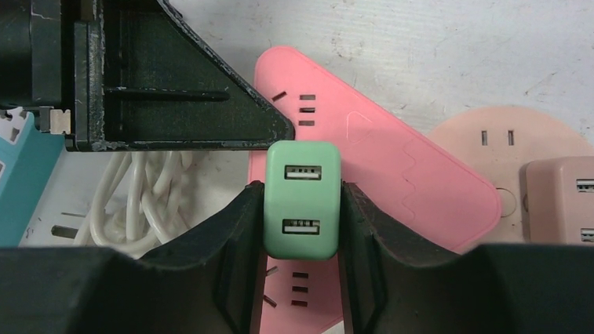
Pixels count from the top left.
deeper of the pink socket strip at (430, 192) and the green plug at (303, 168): the pink socket strip
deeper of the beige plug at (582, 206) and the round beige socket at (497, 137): the round beige socket
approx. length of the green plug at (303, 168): 3.9 centimetres
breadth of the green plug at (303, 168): 2.5 centimetres
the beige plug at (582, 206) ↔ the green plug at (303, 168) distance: 11.8 centimetres
